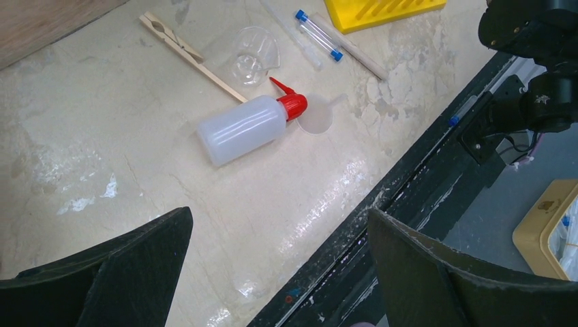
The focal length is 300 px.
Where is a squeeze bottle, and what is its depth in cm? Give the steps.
Position in the image: (245, 127)
Endpoints: (242, 104), (266, 142)
Apparent size = √((266 - 242)² + (142 - 104)²) = 45 px
Actual size ≈ 5.6 cm
Distance from the camera = focal length · actual size / apparent size = 300 · 5.6 / 45 = 37.3 cm
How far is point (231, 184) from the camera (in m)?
0.40
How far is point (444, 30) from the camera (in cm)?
53.7
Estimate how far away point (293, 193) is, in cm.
42.6
